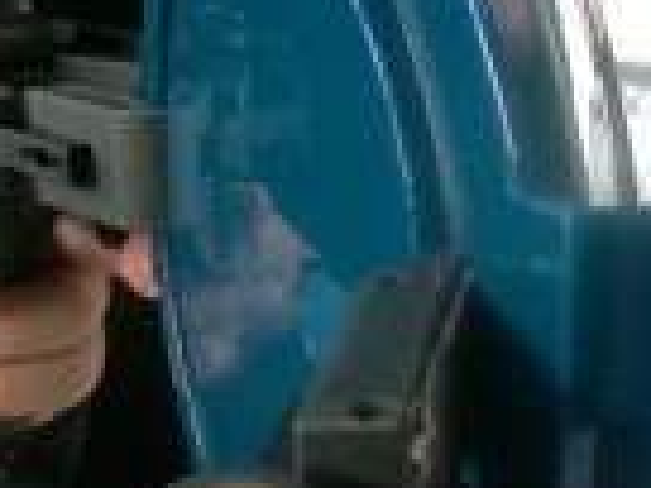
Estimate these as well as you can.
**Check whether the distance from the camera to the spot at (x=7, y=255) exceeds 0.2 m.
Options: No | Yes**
Yes

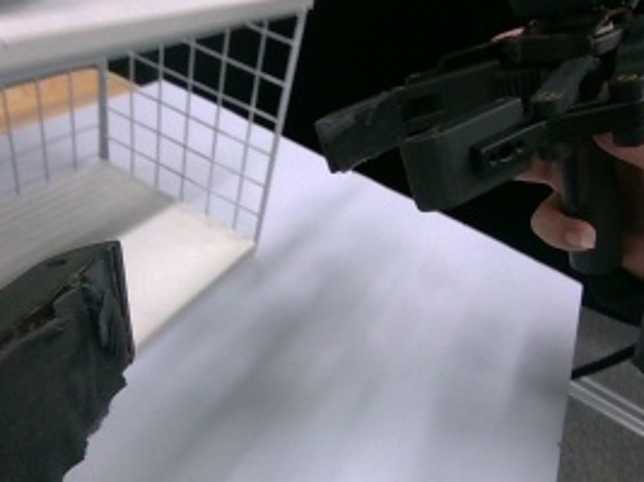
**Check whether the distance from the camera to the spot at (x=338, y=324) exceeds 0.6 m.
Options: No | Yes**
No

